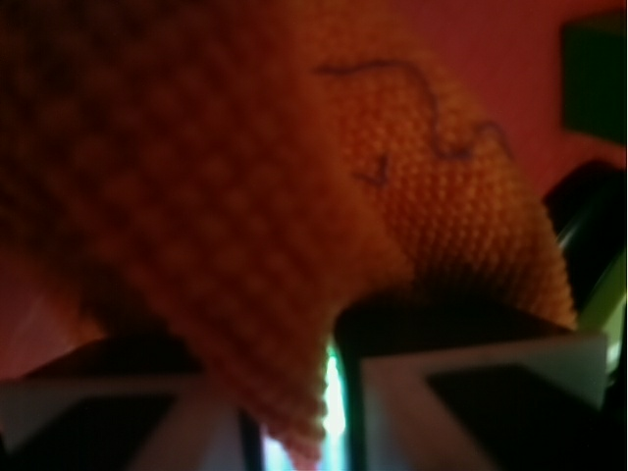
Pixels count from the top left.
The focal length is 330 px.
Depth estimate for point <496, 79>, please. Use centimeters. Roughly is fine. Looking through the camera, point <496, 79> is about 7 centimeters away.
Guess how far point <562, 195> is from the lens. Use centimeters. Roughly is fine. The distance from the camera to point <562, 195> is 10 centimeters.
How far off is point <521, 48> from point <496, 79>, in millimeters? Between point <496, 79> and point <521, 48>, the distance is 10 millimeters.
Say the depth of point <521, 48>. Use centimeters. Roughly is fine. Relative to the camera, point <521, 48> sits at a depth of 7 centimeters.
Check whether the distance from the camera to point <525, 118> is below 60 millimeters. no
